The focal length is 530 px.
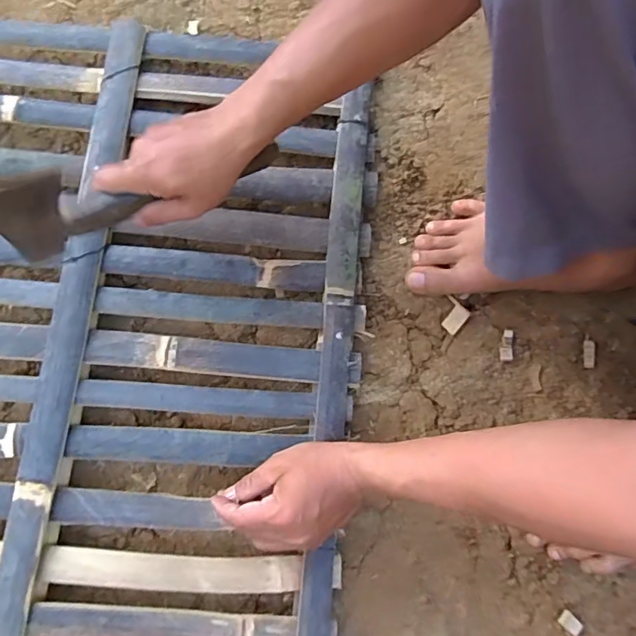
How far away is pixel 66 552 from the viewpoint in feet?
1.60

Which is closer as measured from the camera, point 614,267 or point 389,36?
point 389,36

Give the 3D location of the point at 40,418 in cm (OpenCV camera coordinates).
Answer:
(-26.6, 9.6, 48.8)

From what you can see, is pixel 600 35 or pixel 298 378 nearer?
pixel 600 35

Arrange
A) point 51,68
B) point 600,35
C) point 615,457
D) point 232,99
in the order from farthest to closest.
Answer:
point 51,68, point 232,99, point 615,457, point 600,35

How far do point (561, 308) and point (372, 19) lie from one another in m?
0.38

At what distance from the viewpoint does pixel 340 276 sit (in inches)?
21.53

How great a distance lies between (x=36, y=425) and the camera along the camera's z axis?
48.6 centimetres

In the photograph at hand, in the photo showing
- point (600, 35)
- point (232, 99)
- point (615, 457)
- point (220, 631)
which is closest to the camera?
point (600, 35)

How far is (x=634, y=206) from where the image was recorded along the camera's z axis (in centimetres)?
37.5

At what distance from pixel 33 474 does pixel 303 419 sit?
261mm

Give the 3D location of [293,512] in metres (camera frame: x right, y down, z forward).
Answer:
(-0.021, 0.159, 0.433)

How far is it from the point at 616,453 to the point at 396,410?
254 millimetres

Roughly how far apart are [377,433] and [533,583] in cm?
21.8

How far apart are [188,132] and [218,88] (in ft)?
0.58

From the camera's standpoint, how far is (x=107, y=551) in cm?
49.2

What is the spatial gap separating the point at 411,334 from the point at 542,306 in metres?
0.15

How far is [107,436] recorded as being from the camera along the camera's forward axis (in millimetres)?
503

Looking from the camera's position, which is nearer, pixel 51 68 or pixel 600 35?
pixel 600 35

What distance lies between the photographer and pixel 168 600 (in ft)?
1.62

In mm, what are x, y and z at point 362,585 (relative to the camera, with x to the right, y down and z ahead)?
(43, 268, 538)

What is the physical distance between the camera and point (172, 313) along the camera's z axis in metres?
0.53

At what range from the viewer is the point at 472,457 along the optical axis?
40.3cm
